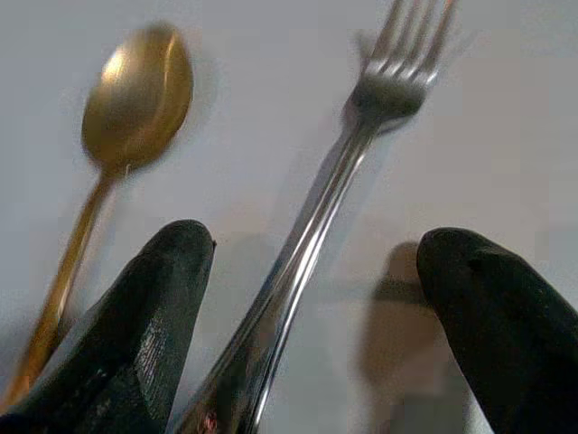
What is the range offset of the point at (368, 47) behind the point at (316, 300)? Roughly 34mm
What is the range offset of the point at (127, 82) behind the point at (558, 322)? Roughly 73mm
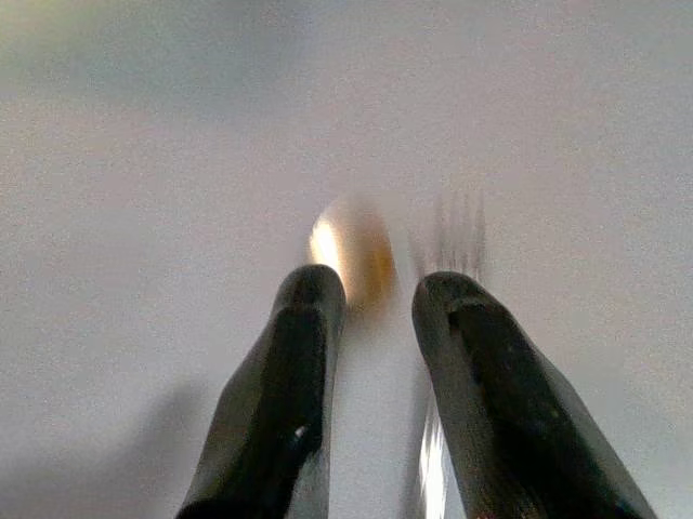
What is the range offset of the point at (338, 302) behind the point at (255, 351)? Roughly 26mm
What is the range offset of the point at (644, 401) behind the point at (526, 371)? Roughly 104mm
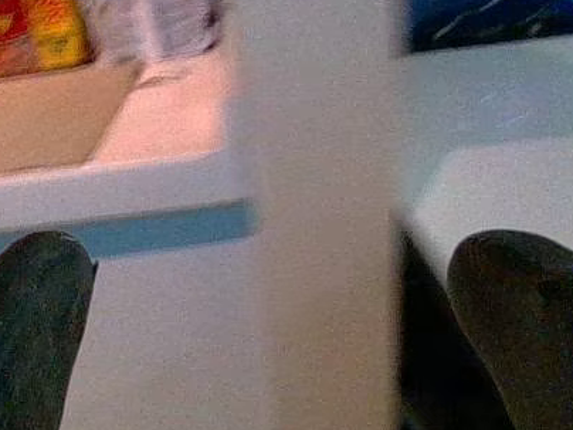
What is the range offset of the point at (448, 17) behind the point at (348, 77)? Roughly 660mm
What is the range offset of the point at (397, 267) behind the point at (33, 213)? Roughly 50mm
